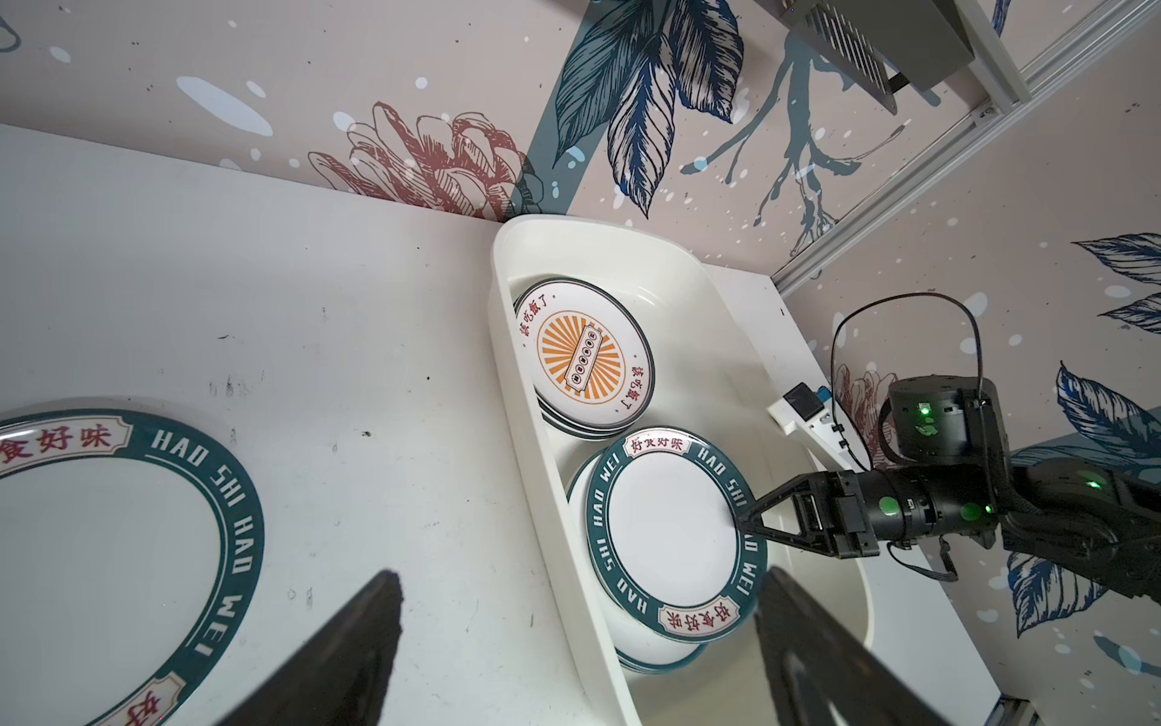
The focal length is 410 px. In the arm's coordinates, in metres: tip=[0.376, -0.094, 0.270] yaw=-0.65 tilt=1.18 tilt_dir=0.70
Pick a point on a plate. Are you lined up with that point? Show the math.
Plate: pixel (679, 565)
Going straight down, the gripper lands at: (393, 657)
Gap right in the picture ≈ 0.228 m
Gap up in the picture ≈ 0.067 m
Picture right, in the arm's axes = (cos(yaw), sin(yaw)) = (cos(-0.65), sin(-0.65)) = (0.796, -0.605)
Picture up, in the arm's axes = (-sin(yaw), cos(yaw)) = (0.605, 0.796)
Move = gap right × picture right + gap up × picture up = 0.228 × (0.796, -0.605) + 0.067 × (0.605, 0.796) = (0.222, -0.085) m
Target = tip + move = (0.376, -0.094) + (0.222, -0.085) = (0.598, -0.179) m
Distance to move = √(0.222² + (-0.085)²) = 0.238 m
Lined up (within 0.02 m)? 0.238 ≥ 0.02, so no
